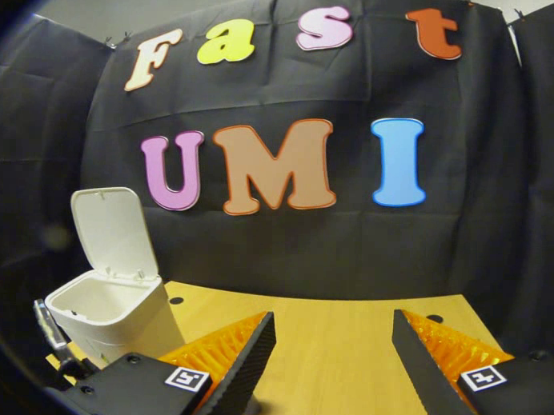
Q1. Which is at less depth: the spot at pixel x=500, y=105 or the spot at pixel x=481, y=282?
A1. The spot at pixel x=500, y=105.

Q2. I need to know which of the spot at pixel x=235, y=245 and the spot at pixel x=233, y=410 is farther from the camera.
A2. The spot at pixel x=235, y=245.

Q3. what depth is the spot at pixel x=272, y=217 at
Answer in centimetres.
A3. 82.0 centimeters.

Q4. Quick one: depth of the spot at pixel x=455, y=112? Answer in centimetres.
A4. 61.9 centimeters.

